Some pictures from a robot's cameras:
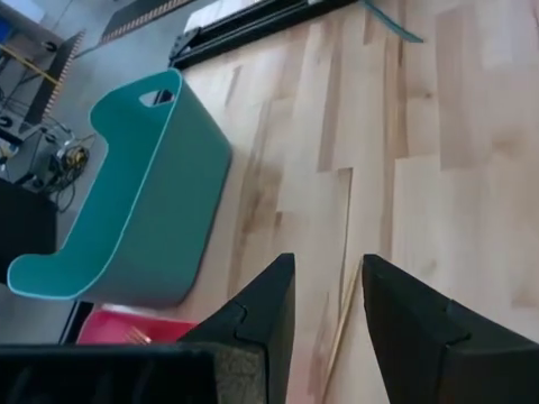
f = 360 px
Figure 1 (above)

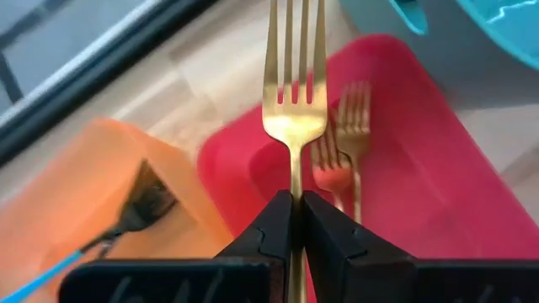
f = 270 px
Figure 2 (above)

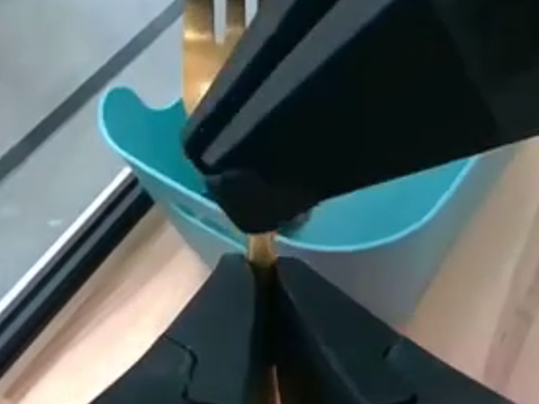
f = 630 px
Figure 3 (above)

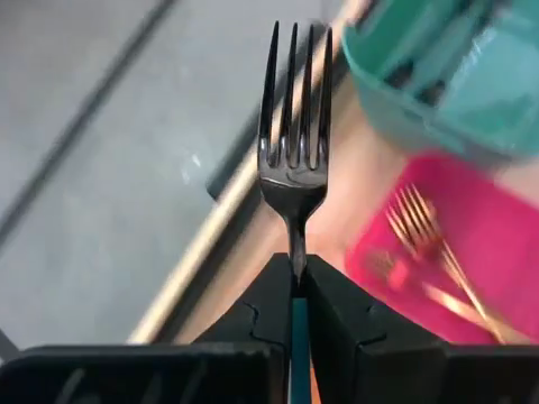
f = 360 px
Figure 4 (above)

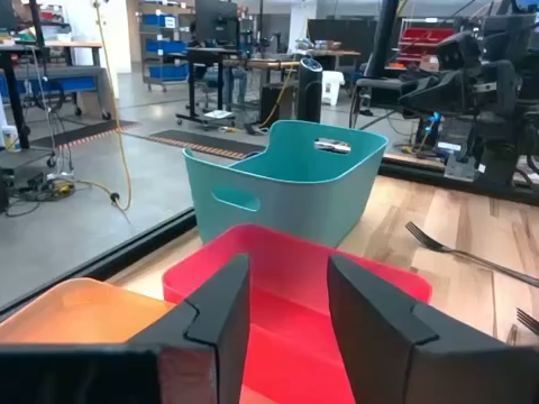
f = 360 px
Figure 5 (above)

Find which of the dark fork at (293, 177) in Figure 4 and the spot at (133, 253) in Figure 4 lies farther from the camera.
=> spot at (133, 253) in Figure 4
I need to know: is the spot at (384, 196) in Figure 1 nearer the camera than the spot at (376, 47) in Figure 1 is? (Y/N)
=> Y
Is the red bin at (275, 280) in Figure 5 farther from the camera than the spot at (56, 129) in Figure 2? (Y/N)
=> Y
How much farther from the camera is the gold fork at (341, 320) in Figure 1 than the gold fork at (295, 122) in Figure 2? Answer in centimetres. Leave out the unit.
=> 19.8
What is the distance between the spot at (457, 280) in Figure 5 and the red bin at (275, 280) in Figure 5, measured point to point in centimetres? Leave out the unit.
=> 21.2
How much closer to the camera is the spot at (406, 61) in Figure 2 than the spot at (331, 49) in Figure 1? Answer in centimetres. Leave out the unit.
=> 34.7
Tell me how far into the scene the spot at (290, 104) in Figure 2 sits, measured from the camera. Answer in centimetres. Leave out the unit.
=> 11.2
